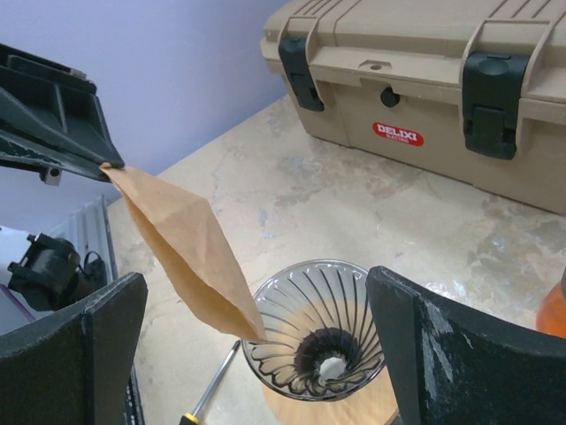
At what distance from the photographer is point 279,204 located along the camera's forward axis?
0.613m

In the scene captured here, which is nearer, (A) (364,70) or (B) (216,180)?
(A) (364,70)

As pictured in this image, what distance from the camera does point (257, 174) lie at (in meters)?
0.683

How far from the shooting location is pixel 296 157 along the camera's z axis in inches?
26.74

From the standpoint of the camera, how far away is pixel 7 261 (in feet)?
1.538

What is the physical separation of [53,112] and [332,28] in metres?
0.363

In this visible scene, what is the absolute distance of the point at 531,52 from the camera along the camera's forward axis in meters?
0.334

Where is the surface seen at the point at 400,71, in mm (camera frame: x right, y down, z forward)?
(125, -151, 422)

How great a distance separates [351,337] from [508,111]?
24.7 cm

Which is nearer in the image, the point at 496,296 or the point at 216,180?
the point at 496,296

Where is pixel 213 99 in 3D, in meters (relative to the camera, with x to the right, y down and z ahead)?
(-0.143, -0.231, 0.784)

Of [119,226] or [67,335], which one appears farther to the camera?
[119,226]

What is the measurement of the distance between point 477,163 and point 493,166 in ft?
0.064

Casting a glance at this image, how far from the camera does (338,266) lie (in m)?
0.309

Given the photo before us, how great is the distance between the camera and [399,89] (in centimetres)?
43.8

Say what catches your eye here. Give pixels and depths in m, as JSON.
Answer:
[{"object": "filter", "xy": [185, 257], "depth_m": 0.181}, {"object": "dripper", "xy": [320, 329], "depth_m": 0.337}]

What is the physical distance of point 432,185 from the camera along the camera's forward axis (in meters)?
0.540

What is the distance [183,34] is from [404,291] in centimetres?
71.5
